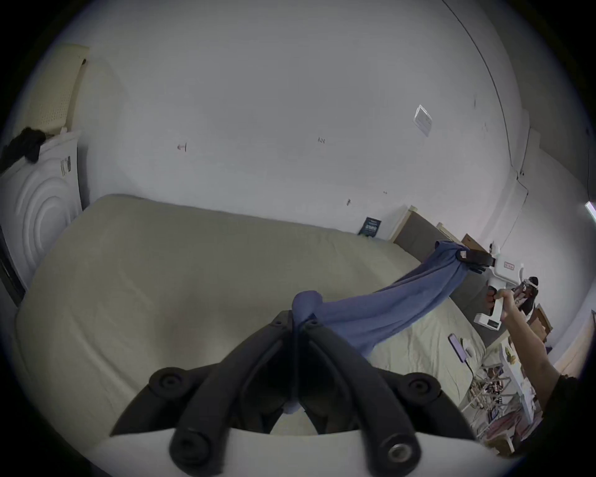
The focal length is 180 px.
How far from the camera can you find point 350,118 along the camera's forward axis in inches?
29.77

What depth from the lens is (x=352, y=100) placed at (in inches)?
27.43

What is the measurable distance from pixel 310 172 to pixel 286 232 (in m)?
0.342

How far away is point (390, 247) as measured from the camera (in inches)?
47.49

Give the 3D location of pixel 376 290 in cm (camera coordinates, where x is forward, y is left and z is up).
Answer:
(68.4, -33.3, -21.7)

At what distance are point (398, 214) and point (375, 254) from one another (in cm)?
53.7

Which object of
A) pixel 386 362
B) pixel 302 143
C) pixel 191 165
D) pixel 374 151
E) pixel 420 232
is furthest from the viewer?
pixel 420 232

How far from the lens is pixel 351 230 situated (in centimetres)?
121.8

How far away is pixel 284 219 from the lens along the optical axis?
0.984 meters

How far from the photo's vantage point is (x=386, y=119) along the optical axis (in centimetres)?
79.6

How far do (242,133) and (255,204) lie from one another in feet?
1.195

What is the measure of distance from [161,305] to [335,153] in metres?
0.963

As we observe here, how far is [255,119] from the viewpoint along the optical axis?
0.649 meters

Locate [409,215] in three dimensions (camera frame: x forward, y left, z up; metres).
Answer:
(1.225, -0.894, 0.189)

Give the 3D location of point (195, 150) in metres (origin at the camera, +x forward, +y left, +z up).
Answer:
(0.638, 0.462, 0.399)

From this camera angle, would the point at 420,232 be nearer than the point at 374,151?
No

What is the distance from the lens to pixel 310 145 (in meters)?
0.791

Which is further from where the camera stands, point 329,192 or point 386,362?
point 329,192

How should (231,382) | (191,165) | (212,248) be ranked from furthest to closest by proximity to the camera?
(191,165)
(212,248)
(231,382)

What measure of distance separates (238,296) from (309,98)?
866mm

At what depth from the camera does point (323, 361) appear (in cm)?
6.7

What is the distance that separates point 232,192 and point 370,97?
2.954 feet
